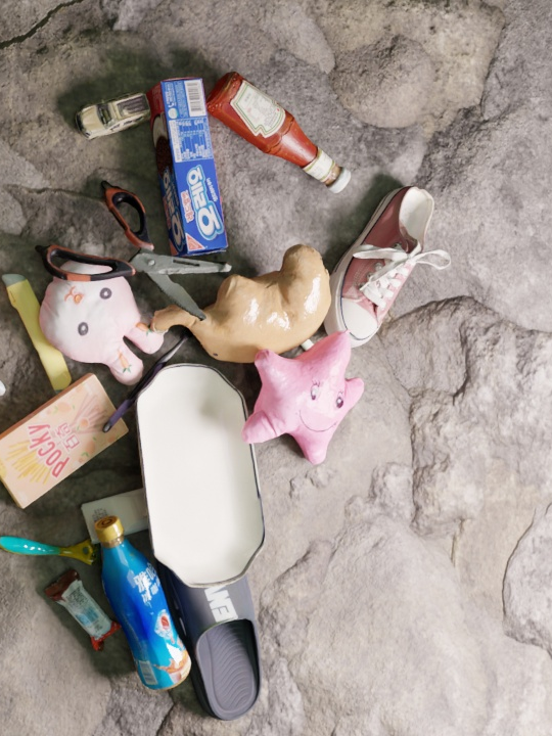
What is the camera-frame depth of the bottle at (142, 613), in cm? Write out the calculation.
Edges: (106, 516), (173, 687)
True size across the view ~ 21.6 cm
Size in pixels = sqrt((173 - 106)**2 + (687 - 516)**2) = 184 px
Focal length ~ 940 px
Distance = focal length * true size / size in pixels = 940 * 21.6 / 184 = 110.3 cm
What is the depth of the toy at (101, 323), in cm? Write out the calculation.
Edges: (121, 261), (122, 384)
True size across the view ~ 14.4 cm
Size in pixels = sqrt((122 - 121)**2 + (384 - 261)**2) = 123 px
Distance = focal length * true size / size in pixels = 940 * 14.4 / 123 = 110.0 cm
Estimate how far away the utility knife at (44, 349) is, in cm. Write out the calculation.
Edges: (10, 273), (66, 387)
True size across the view ~ 14.8 cm
Size in pixels = sqrt((66 - 10)**2 + (387 - 273)**2) = 127 px
Distance = focal length * true size / size in pixels = 940 * 14.8 / 127 = 109.5 cm
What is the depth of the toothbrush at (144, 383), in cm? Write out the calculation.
Edges: (188, 329), (102, 429)
True size across the view ~ 15.8 cm
Size in pixels = sqrt((188 - 102)**2 + (429 - 329)**2) = 132 px
Distance = focal length * true size / size in pixels = 940 * 15.8 / 132 = 112.5 cm
